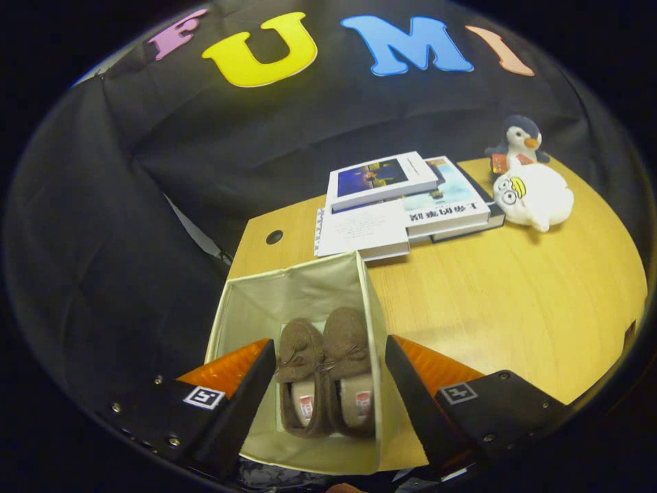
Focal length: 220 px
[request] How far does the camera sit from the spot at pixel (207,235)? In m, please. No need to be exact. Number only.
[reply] 0.95
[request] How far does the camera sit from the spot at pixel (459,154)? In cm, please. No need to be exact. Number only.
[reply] 62
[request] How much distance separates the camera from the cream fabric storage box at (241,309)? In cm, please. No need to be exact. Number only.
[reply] 30
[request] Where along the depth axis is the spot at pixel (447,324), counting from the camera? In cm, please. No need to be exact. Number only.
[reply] 29
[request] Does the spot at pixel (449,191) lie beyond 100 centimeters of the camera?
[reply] No.
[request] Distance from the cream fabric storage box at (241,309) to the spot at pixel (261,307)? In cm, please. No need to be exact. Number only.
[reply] 5
